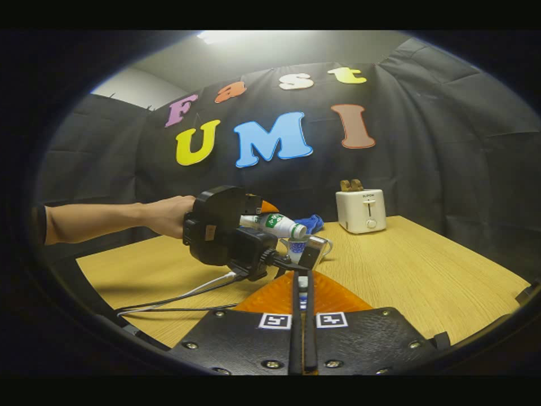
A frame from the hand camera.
Q: How far off is pixel (195,265) from pixel (386,169) in inches? No need to be exact.
A: 32 inches.
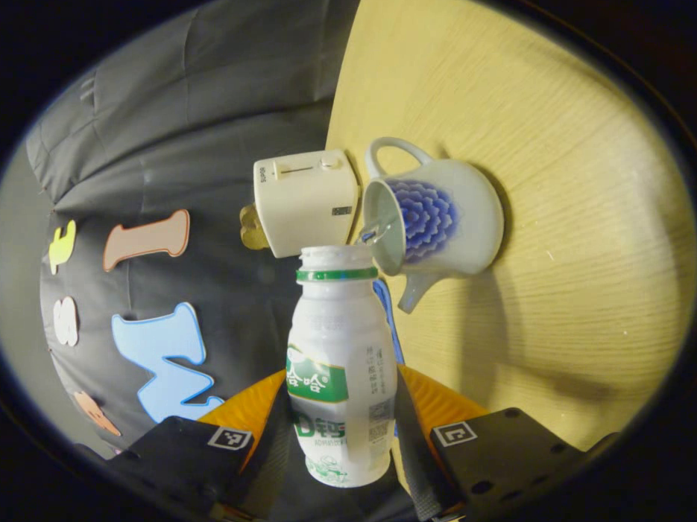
Q: How far off is pixel (522,171) from pixel (284,158) in inches? No need to be exact.
A: 16 inches.
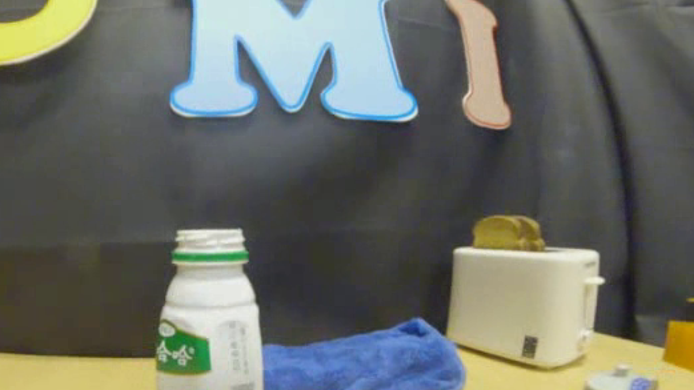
Q: How far off is pixel (227,92) from pixel (327,201) in inches? No need to be exact.
A: 9 inches.
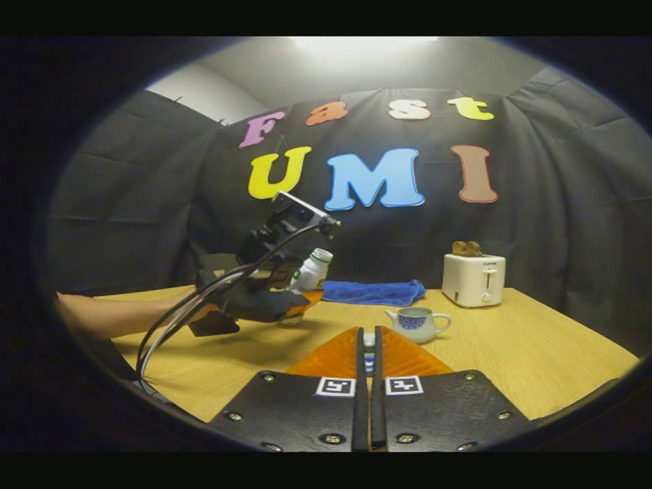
Q: How far off is pixel (451,245) from pixel (458,297) in inches? No need to be exact.
A: 10 inches.
